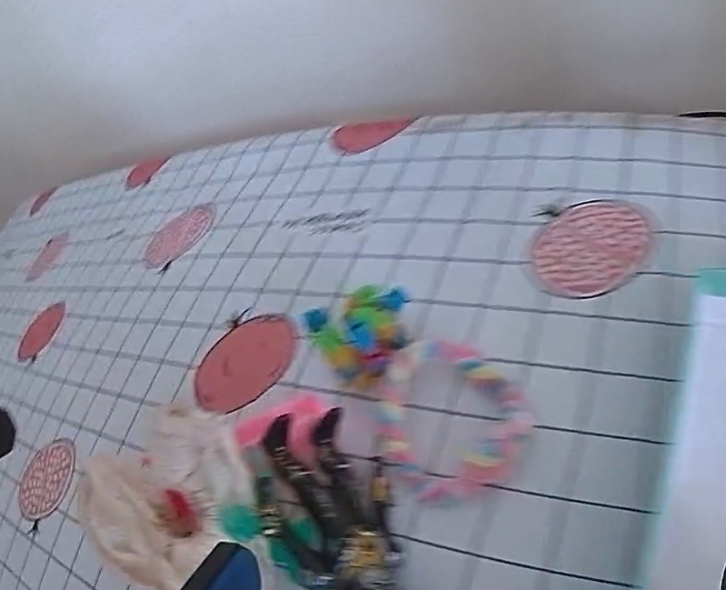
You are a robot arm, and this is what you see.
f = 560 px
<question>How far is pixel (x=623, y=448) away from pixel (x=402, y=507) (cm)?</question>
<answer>Approx. 9.5 cm</answer>
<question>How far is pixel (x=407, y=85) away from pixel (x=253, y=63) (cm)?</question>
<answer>Approx. 16.5 cm</answer>
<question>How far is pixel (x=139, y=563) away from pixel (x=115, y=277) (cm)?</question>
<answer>Approx. 31.7 cm</answer>
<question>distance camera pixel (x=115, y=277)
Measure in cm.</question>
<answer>Approx. 45.9 cm</answer>
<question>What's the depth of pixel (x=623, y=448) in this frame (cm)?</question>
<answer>Approx. 19.6 cm</answer>
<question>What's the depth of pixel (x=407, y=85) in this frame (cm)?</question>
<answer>Approx. 47.3 cm</answer>
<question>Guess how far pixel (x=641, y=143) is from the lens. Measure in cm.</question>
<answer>Approx. 30.3 cm</answer>
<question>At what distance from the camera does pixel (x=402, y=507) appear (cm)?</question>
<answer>Approx. 22.1 cm</answer>
